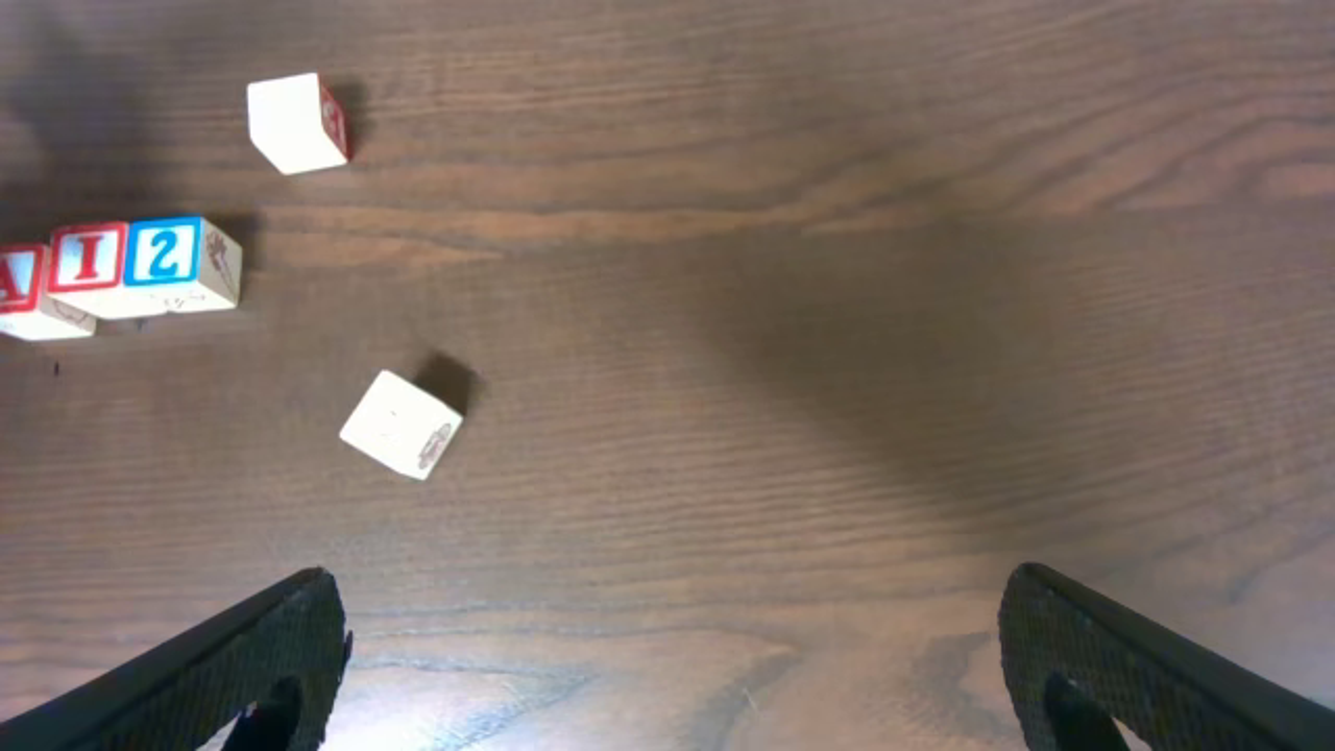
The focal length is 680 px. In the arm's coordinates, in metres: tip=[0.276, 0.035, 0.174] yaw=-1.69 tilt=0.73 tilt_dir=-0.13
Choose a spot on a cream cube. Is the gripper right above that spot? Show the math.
Cream cube: at (38, 320)
Going straight down, the gripper lands at: (655, 595)
Gap right in the image: about -0.258 m
Gap up in the image: about 0.106 m
Image right, in the arm's axes = (cos(yaw), sin(yaw)) = (cos(-1.69), sin(-1.69)) = (-0.119, -0.993)
Image up, in the arm's axes = (-sin(yaw), cos(yaw)) = (0.993, -0.119)
Move = gap right * image right + gap up * image up = -0.258 * (-0.119, -0.993) + 0.106 * (0.993, -0.119) = (0.136, 0.244) m
Target = tip + move = (0.276, 0.035) + (0.136, 0.244) = (0.412, 0.279) m
Length of the move = sqrt(0.136^2 + 0.244^2) = 0.279 m
Lined up (within 0.02 m)? 0.279 >= 0.02, so no
